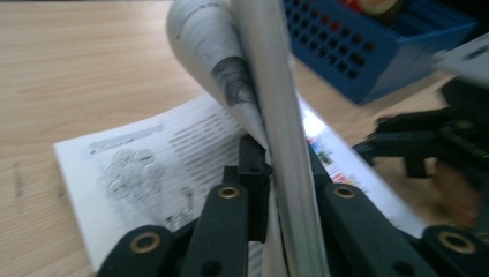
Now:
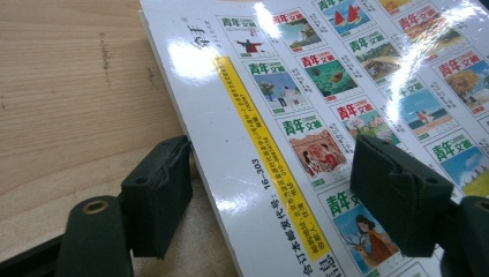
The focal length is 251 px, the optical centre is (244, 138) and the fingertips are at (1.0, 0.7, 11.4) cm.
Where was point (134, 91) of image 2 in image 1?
[44, 213]
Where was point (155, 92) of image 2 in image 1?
[63, 210]
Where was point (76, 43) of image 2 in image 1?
out of view
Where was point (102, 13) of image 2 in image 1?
[18, 143]
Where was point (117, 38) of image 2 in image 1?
[31, 165]
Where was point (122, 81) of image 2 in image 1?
[34, 205]
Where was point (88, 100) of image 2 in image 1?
[0, 231]
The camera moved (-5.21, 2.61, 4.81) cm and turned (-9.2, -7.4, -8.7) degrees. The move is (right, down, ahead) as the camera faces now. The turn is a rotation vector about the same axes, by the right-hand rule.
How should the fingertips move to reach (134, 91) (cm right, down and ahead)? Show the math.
Match in image 1: (44, 213)
Lens distortion: small
Corrected for the turn = (44, 213) rotated by (9.2, 7.4, 8.7) degrees = (91, 141)
Disparity in y = 141 - 91 = 50 px
Pixels from centre = 141 - 138 = 3 px
Depth = (focal length × move down - pixels from centre × move ahead) / disparity = (251 × 2.61 - 3 × 4.81) / 50 = (655.11 - 14.43) / 50 = 640.68 / 50 = 12.8 cm
Right of the camera = (x - centre x) × depth / focal length = (134 - 244) × 12.8 / 251 = -5.6 cm
Down from the camera = (y - centre y) × depth / focal length = (91 - 138) × 12.8 / 251 = -2.4 cm
Offset = (right, down, depth) - fingertips = (-5.6, -2.4, 12.8) - (1.0, 0.7, 11.4) = (-6.6, -3.1, 1.4) cm
Between the fingers? no
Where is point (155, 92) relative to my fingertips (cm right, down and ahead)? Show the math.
Match in image 1: (63, 210)
Lens distortion: small
Corrected for the turn = (63, 210) rotated by (9.2, 7.4, 8.7) degrees = (107, 141)
Disparity in y = 141 - 92 = 49 px
Pixels from centre = 141 - 138 = 3 px
Depth = (focal length × move down - pixels from centre × move ahead) / disparity = (251 × 2.61 - 3 × 4.81) / 49 = (655.11 - 14.43) / 49 = 640.68 / 49 = 13.1 cm
Right of the camera = (x - centre x) × depth / focal length = (155 - 244) × 13.1 / 251 = -4.6 cm
Down from the camera = (y - centre y) × depth / focal length = (92 - 138) × 13.1 / 251 = -2.4 cm
Offset = (right, down, depth) - fingertips = (-4.6, -2.4, 13.1) - (1.0, 0.7, 11.4) = (-5.6, -3.1, 1.7) cm
Between the fingers? no
